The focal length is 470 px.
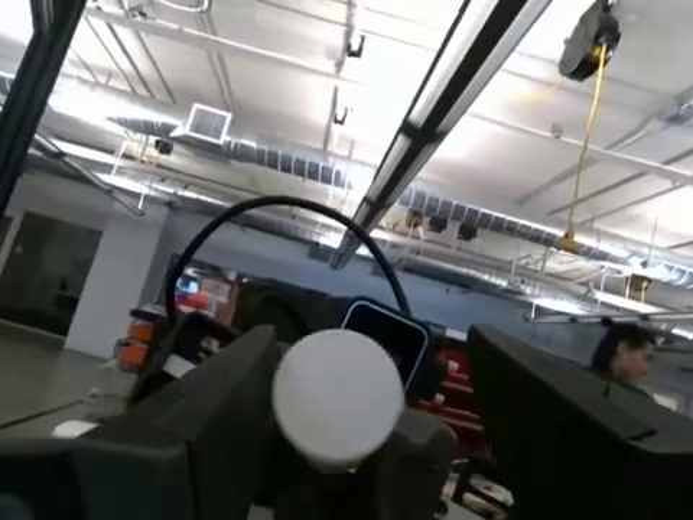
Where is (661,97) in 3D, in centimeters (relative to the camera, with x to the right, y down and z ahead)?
(180.0, -92.9, 272.4)

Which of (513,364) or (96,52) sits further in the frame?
(96,52)

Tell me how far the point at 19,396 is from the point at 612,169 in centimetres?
520.9

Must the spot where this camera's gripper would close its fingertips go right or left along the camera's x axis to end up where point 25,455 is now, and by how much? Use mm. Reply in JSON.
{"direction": "left", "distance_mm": 30}

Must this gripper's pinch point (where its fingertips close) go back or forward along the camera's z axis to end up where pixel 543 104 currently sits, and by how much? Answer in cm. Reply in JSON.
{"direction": "forward", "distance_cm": 293.2}

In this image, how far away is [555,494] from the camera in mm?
73

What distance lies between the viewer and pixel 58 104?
412.8cm

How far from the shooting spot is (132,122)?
425.7 centimetres

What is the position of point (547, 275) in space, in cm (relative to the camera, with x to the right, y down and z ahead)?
(222.0, 16.8, 523.6)

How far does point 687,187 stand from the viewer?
3.465 meters

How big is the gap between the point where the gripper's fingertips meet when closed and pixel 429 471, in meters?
0.099

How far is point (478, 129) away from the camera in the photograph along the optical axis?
3.431 m

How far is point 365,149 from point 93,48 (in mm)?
2448

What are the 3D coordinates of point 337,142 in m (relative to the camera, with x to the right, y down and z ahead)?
(-0.091, -1.071, 4.254)

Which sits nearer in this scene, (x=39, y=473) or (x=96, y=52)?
(x=39, y=473)

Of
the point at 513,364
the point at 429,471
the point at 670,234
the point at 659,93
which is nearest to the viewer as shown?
the point at 513,364

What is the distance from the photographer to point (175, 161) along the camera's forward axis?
16.321 ft

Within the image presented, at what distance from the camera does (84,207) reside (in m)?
5.546

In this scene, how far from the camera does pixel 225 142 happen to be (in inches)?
167.35

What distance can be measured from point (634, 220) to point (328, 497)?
185.23 inches

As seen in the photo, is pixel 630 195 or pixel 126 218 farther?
pixel 126 218

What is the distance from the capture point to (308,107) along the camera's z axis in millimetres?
3839

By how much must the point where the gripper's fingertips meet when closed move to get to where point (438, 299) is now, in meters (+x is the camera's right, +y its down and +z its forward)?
(1.045, 0.440, 5.325)

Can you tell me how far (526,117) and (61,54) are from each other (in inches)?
122.62

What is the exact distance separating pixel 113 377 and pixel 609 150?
3.487 m

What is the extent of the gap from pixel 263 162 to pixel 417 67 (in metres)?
1.833

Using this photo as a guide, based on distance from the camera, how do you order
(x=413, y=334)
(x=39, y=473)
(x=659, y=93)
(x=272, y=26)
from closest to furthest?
(x=39, y=473)
(x=413, y=334)
(x=659, y=93)
(x=272, y=26)
